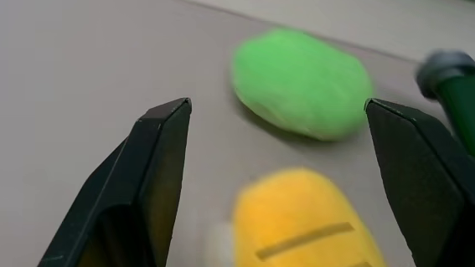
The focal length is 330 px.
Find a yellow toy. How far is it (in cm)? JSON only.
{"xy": [304, 238], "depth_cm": 14.4}
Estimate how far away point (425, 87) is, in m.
0.236
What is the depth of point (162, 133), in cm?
7.5
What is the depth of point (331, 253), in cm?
13.8
